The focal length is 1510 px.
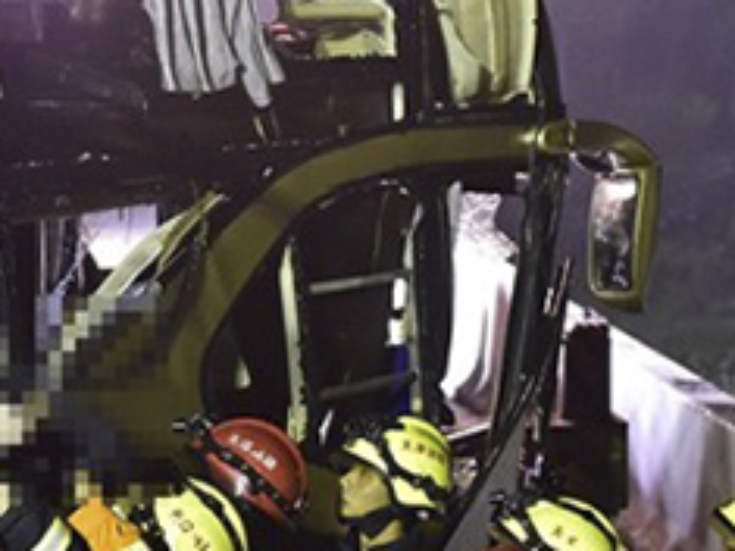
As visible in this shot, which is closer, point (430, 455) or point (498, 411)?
point (430, 455)

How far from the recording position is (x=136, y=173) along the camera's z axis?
442 centimetres

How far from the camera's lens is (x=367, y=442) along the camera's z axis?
15.4 feet

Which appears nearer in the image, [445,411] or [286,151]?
[286,151]

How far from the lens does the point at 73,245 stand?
5515 mm

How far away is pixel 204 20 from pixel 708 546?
15.9ft

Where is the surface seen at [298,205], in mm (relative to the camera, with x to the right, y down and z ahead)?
(-225, -227, 4939)

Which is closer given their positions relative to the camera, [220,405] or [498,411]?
[220,405]

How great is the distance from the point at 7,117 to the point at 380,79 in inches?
66.0

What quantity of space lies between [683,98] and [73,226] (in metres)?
33.1

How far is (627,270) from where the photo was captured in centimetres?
589

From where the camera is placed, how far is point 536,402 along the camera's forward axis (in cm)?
651

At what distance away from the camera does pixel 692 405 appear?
8.73m

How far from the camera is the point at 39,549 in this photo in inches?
148

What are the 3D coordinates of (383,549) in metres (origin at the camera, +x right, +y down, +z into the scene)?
(0.05, 0.81, 4.51)

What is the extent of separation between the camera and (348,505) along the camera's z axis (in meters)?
4.67

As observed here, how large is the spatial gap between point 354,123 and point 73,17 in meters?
1.05

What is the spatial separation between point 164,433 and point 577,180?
33875mm

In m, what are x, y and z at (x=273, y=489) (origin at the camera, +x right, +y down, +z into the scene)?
(-0.28, 0.64, 4.53)

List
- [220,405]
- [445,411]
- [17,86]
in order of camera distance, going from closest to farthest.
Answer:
[17,86]
[220,405]
[445,411]

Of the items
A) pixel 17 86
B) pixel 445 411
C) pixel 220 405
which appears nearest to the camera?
pixel 17 86

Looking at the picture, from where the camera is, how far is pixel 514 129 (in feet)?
19.2

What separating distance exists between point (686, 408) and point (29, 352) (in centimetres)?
556
